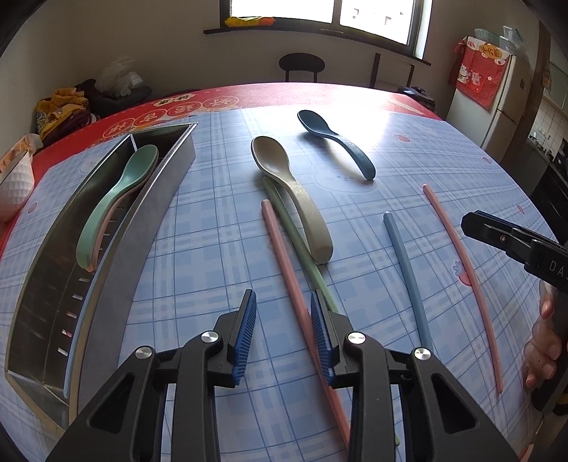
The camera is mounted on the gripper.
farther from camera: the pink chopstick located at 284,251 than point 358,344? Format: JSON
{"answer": true}
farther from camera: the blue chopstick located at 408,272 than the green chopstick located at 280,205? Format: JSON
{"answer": false}
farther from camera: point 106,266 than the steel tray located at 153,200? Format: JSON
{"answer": false}
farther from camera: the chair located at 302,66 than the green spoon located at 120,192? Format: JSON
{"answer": true}
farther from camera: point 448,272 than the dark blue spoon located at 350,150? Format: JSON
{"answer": false}
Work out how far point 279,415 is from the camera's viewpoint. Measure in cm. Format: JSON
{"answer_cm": 8.7}
